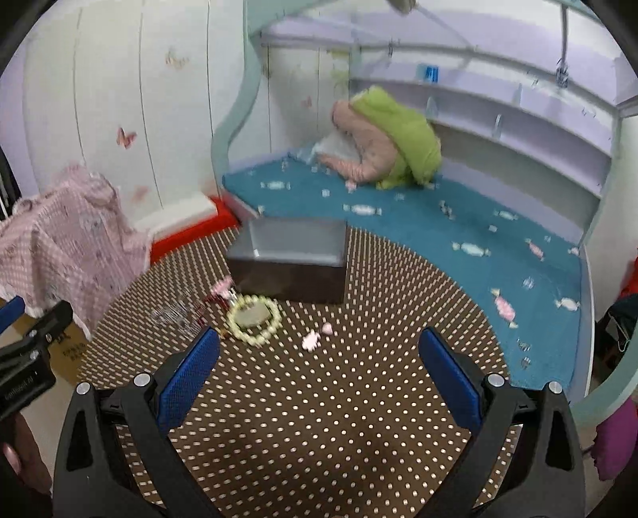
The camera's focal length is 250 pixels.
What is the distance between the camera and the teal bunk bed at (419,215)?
104.1cm.
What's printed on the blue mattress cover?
Wrapped candies
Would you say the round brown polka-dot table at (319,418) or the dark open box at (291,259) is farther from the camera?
The dark open box.
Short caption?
Robot grippers facing a tabletop and bed
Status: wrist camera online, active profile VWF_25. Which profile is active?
The active profile is VWF_25.
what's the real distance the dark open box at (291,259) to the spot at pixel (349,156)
119.8cm.
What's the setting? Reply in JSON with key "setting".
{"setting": "bedroom"}
